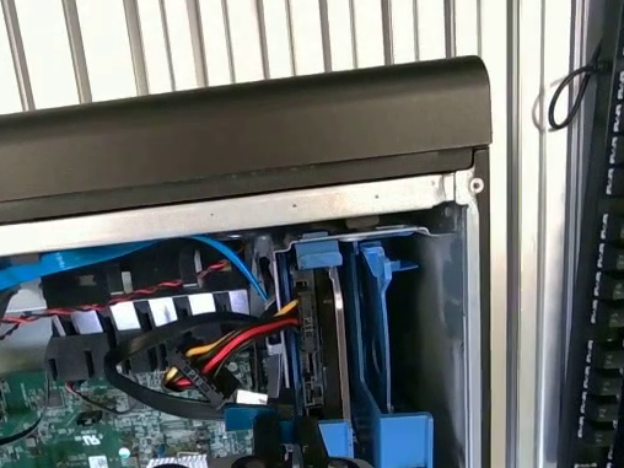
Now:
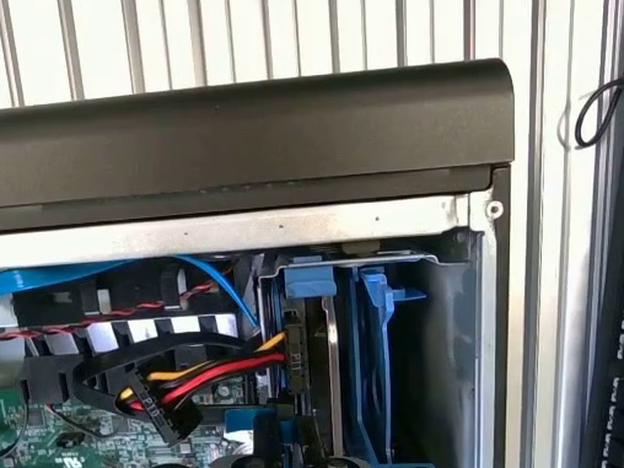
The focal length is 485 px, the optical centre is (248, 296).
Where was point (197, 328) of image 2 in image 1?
[212, 306]
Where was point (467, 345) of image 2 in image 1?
[455, 307]
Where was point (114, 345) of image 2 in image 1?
[136, 323]
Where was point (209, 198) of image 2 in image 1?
[231, 183]
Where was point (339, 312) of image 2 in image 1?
[343, 281]
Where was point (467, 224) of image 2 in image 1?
[453, 198]
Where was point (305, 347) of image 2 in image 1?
[315, 312]
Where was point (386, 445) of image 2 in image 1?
[387, 400]
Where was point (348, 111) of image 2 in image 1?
[349, 104]
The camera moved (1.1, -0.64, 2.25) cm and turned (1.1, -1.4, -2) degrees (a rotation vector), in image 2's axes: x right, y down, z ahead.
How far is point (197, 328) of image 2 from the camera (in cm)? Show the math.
Same point in image 1: (212, 306)
Lens distortion: small
With the camera's turn undone = (212, 306) rotated by (-1.1, 1.4, 2) degrees = (223, 314)
Shift in x = 223 - 197 = 26 px
Pixels from centre = 223 - 248 = -25 px
Depth = (focal length * move right - pixels from centre * move ahead) / shift = (485 * 1.1 - (-25) * 2.25) / 26 = (533.5 - (-56.25)) / 26 = 589.75 / 26 = 22.7 cm
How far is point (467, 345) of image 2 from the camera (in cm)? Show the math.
Same point in image 1: (455, 307)
Lens distortion: small
With the camera's turn undone = (455, 307) rotated by (-1.1, 1.4, 2) degrees = (469, 324)
Shift in y = 324 - 345 = -21 px
Pixels from centre = 324 - 296 = 28 px
Depth = (focal length * move down - pixels from centre * move ahead) / shift = (485 * (-0.64) - 28 * 2.25) / (-21) = (-310.4 - 63) / (-21) = -373.4 / (-21) = 17.8 cm
